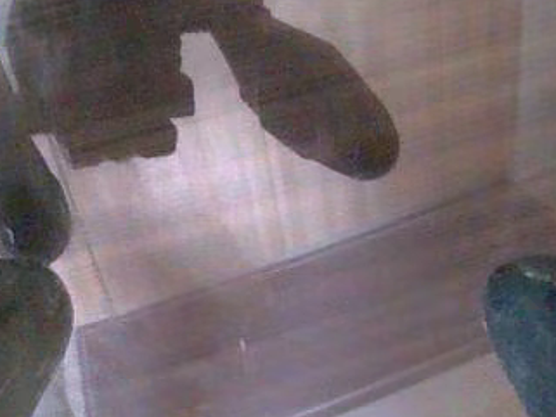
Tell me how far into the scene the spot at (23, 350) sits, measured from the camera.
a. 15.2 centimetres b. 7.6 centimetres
b. 7.6 centimetres
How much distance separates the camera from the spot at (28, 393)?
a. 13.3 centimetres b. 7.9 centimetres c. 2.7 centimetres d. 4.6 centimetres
b. 7.9 centimetres
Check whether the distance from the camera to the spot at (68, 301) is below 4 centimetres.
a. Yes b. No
b. No
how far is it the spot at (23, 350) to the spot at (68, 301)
1.8 centimetres.
